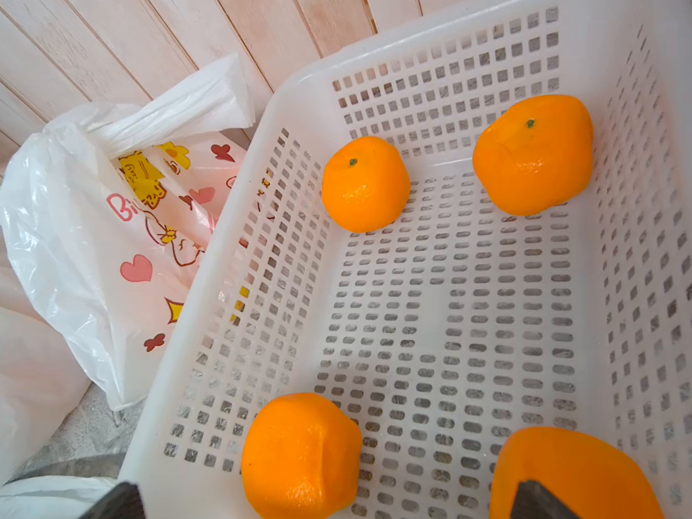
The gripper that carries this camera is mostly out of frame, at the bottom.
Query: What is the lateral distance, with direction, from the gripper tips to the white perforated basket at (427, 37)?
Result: 0.069 metres right
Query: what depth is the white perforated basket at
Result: 0.283 metres
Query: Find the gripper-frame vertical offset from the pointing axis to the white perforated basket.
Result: 0.114 metres up
